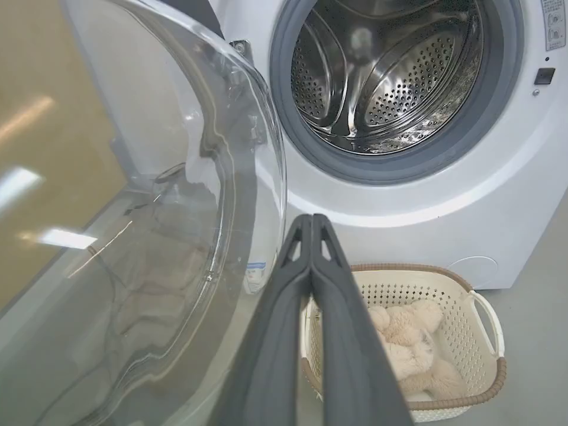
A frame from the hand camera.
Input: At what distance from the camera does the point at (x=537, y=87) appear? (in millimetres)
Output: 351
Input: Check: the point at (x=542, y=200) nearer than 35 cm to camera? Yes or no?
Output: No
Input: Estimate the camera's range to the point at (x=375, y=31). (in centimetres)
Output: 65.6
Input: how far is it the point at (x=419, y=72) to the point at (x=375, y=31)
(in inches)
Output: 5.9
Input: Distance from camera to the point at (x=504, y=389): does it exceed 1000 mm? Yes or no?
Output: No
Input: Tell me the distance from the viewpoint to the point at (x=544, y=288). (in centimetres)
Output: 60.4
